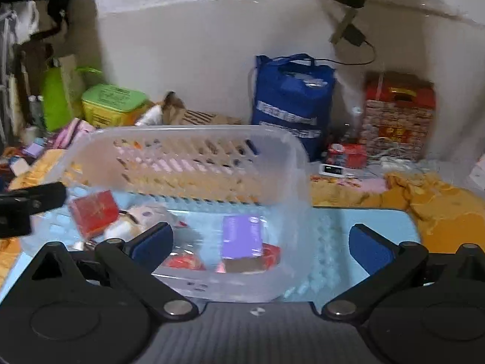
> If the blue bag at (293, 94) were pushed to the purple box at (243, 241), would it move closer to the viewer or farther from the viewer?
Closer.
> In terms of the image's left and right, which way does the blue bag at (293, 94) go to reach the basket at (210, 173)?
Left.
> The blue bag at (293, 94) is the goal; which way does the basket at (210, 173) move relative to the camera: farther or closer?
Farther.
> Would the gripper, opening to 7.2 cm, be too small for the purple box at (243, 241)?
Nope.
> quick one: in the image, would the basket at (210, 173) go down or up to get to the purple box at (243, 241)?
Down.
> Image-space vertical direction needed to move the purple box at (243, 241) onto the blue bag at (293, 94): up or down?
Up.
